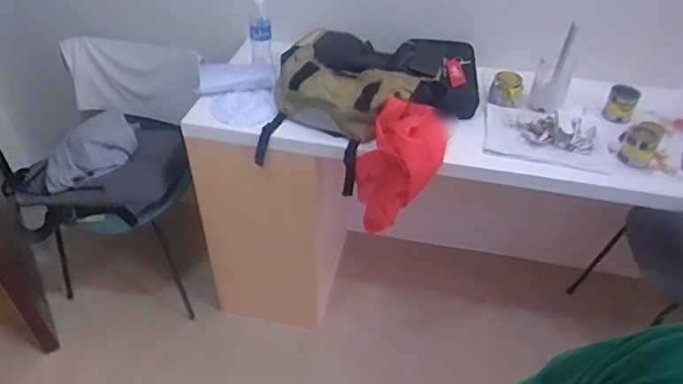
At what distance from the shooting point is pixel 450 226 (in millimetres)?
1957

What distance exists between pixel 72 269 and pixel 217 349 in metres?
0.574

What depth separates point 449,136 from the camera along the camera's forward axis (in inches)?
49.32

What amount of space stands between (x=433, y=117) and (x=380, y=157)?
15.2cm

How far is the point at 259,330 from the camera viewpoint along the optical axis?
193.0cm

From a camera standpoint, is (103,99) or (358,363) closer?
(103,99)

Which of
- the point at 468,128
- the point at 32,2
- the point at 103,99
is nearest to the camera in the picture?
the point at 468,128

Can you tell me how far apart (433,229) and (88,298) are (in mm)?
1234

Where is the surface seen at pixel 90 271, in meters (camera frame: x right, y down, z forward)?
(-0.882, 0.278, 1.875)

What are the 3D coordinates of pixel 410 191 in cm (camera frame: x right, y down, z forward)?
(16.3, -0.1, 125.5)

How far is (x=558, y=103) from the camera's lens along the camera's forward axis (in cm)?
141.6

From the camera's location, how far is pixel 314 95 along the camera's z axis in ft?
4.275

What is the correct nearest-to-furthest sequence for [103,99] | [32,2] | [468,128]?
[468,128], [103,99], [32,2]

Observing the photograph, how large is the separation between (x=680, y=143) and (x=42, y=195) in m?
1.678

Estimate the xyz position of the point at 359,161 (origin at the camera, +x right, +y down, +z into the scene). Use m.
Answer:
(0.044, -0.074, 1.285)

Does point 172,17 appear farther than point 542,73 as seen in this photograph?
Yes

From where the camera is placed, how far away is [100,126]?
4.972ft

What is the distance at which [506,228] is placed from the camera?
1.894m

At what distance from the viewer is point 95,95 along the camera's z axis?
1.742 metres

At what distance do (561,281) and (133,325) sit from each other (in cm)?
152.9

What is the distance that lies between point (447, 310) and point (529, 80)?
2.948 feet

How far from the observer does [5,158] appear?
2209 millimetres

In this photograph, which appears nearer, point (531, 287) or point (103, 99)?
point (103, 99)
